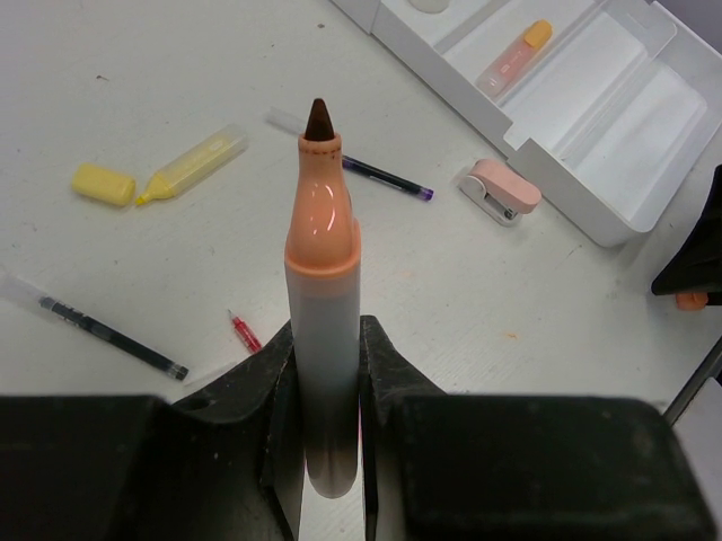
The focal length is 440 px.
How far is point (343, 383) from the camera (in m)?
0.099
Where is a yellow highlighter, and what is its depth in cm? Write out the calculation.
Pixel: (227, 143)
Edges: (137, 202), (244, 133)
Size in pixels = √((244 − 137)² + (202 − 133)²) = 127 px
Actual size ≈ 10.4 cm
Distance = focal length × actual size / size in pixels = 440 × 10.4 / 127 = 36.0 cm
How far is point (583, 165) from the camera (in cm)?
44.7
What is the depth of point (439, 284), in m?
0.378
